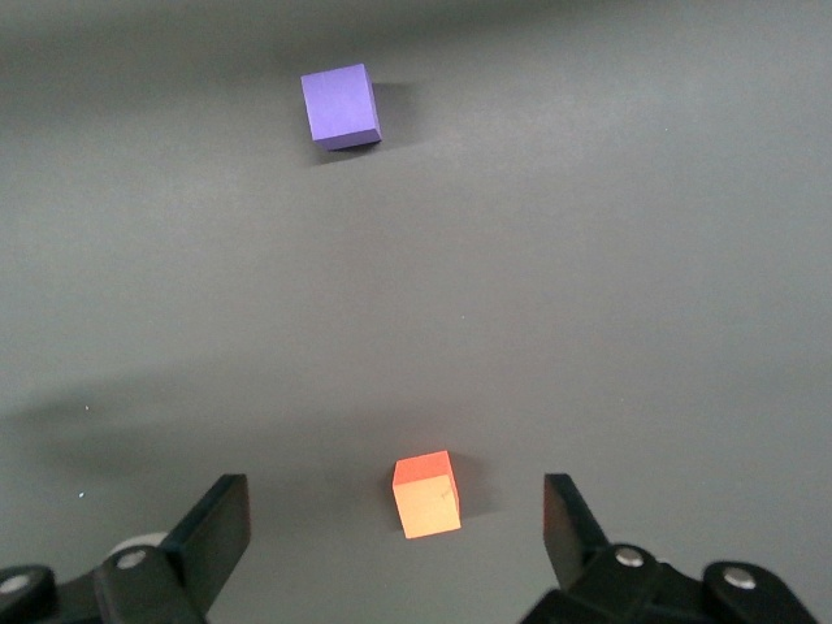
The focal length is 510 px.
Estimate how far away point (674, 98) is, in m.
0.516
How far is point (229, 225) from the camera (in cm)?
55.2
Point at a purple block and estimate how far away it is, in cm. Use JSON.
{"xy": [341, 108], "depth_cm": 47.6}
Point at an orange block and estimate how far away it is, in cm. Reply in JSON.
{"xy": [427, 495], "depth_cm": 53.4}
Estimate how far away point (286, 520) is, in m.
0.606
